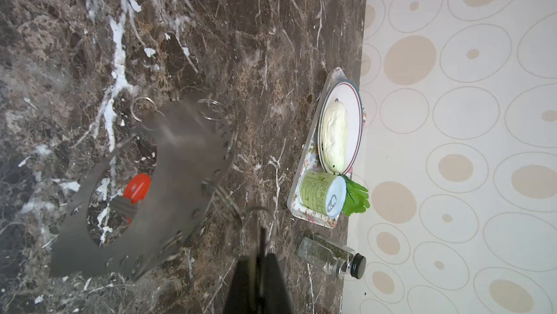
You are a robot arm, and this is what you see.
Operator: Who is nearer to the camera, the green can or the plate? Reply in plain English.
Robot: Should be the green can.
Operator: teleop here, will the green can fit between the pads at 20 cm open? Yes or no?
Robot: yes
Operator: How far from the plate at pixel (344, 93) is the green can at pixel (322, 187)? [centimeters] Reply in plain English.
Robot: 21.0 cm or so.
